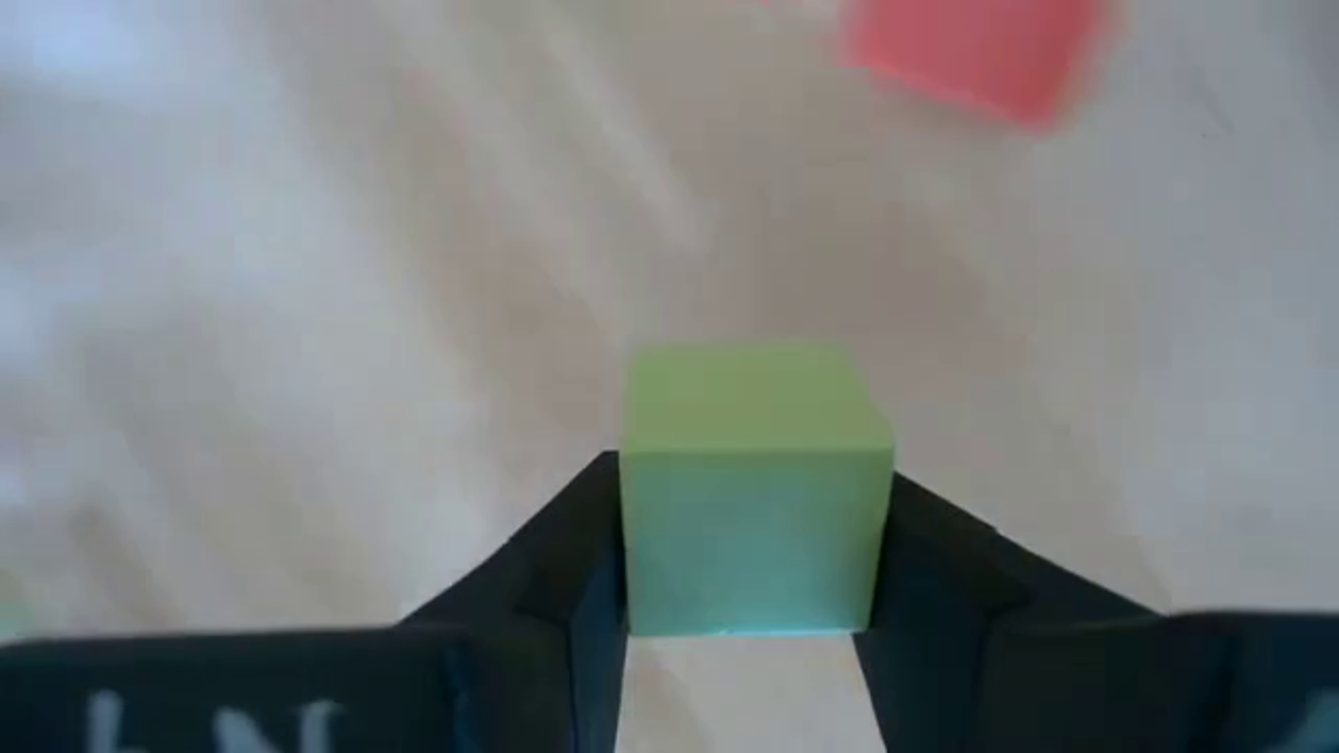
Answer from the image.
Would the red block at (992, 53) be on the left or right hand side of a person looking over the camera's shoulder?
right

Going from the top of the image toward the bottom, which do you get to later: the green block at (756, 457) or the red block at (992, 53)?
the green block

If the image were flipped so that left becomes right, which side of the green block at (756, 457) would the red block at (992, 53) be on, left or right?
left

